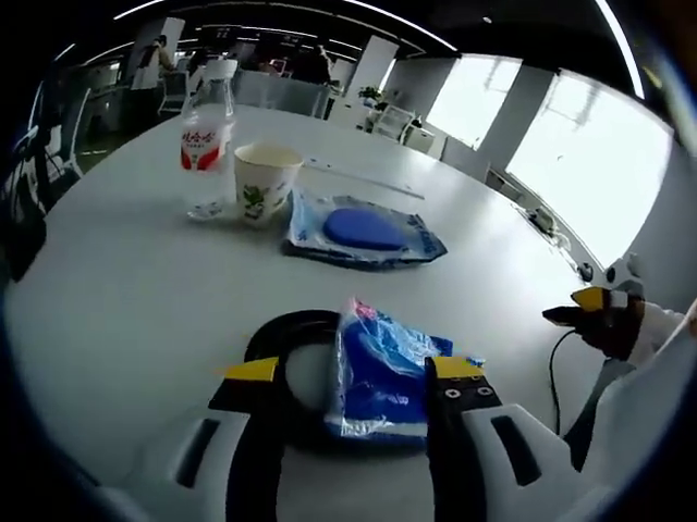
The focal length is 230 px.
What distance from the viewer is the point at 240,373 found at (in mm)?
85

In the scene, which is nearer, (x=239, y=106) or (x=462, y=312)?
(x=462, y=312)

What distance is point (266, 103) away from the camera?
0.804m

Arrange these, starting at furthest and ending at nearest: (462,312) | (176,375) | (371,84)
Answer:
(371,84) > (462,312) > (176,375)

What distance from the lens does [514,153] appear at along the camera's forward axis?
6.842 ft

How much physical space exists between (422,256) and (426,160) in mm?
789

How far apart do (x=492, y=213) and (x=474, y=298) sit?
58.3 centimetres

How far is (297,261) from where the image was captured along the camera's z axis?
23.1 cm

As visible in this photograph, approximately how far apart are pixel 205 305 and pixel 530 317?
480mm

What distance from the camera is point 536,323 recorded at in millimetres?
315

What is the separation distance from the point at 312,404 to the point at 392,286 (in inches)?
6.12

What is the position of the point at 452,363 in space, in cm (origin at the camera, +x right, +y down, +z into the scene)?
(4.5, 4.8, 9.1)

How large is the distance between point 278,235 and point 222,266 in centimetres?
7.7

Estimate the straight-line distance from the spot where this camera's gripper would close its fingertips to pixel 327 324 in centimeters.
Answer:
5.5

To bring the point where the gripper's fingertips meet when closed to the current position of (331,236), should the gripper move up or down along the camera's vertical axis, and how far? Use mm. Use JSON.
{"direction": "up", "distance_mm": 76}

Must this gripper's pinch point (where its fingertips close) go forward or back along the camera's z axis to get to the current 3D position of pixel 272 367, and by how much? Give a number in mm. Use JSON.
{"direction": "back", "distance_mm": 32}

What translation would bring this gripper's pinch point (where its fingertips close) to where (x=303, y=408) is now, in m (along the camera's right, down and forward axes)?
(-0.032, 0.049, 0.003)

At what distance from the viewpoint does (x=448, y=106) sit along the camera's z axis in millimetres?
3171

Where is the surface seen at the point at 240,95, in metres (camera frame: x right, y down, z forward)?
(-0.514, -0.731, 0.739)

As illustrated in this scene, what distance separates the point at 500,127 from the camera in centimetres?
222.2

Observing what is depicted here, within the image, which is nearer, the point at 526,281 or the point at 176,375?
the point at 176,375

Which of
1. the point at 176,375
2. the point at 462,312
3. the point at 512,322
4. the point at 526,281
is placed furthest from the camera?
the point at 526,281

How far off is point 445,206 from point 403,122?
294.9 centimetres

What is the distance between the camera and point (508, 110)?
205.6 centimetres

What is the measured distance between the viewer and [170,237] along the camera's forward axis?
0.184 meters

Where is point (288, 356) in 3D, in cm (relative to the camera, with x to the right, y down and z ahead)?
(-4.9, 7.2, 15.4)

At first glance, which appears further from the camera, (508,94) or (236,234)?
(508,94)
